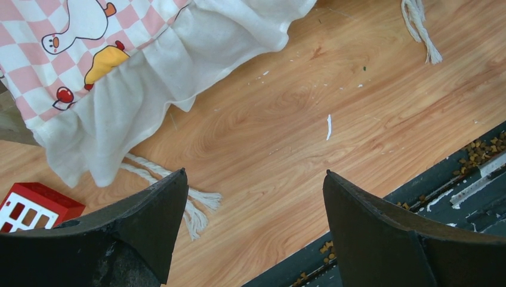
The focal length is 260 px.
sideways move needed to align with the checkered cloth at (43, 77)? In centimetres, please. 16.1 to the left
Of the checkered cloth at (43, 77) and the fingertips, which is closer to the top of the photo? the checkered cloth at (43, 77)
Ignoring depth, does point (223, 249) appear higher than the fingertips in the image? no
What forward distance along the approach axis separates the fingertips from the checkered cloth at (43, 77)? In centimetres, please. 8.0
